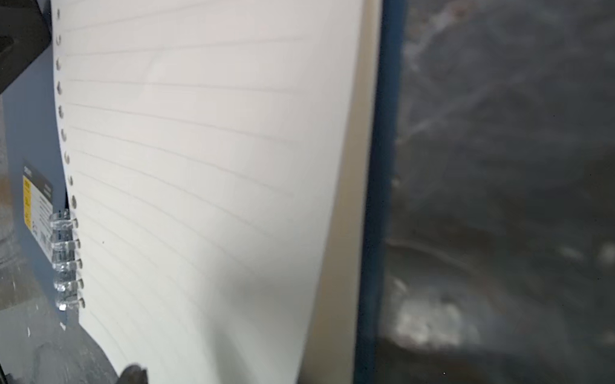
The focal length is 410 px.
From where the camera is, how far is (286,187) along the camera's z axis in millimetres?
84

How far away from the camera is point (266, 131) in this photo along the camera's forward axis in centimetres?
8.2

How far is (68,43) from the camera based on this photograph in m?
0.144

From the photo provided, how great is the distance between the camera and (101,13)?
11.8 cm

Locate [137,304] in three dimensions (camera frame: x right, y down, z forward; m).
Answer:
(-0.061, 0.038, 0.139)

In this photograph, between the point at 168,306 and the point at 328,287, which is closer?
the point at 328,287

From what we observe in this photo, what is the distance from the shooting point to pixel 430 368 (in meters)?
0.077

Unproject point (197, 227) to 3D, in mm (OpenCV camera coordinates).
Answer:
(-29, 9, 104)

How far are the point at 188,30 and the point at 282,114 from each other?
1.23 inches

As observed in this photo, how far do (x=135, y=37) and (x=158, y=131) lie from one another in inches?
1.03

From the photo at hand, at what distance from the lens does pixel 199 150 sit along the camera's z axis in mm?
95

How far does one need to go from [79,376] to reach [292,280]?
0.198 meters

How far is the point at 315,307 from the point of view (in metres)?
0.088

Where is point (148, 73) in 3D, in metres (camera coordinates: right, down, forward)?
(-0.043, -0.030, 0.103)

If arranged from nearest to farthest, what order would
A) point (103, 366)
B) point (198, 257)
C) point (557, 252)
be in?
point (557, 252) < point (198, 257) < point (103, 366)

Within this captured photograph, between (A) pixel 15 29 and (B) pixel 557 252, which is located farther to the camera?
(A) pixel 15 29

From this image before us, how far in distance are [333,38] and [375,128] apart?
0.052 ft

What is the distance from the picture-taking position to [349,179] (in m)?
0.078

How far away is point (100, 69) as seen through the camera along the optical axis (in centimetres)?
12.7

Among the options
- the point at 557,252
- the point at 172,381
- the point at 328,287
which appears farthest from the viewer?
the point at 172,381

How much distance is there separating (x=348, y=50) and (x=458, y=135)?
21 millimetres

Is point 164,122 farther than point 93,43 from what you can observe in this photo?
No

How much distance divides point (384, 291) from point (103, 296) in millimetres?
133
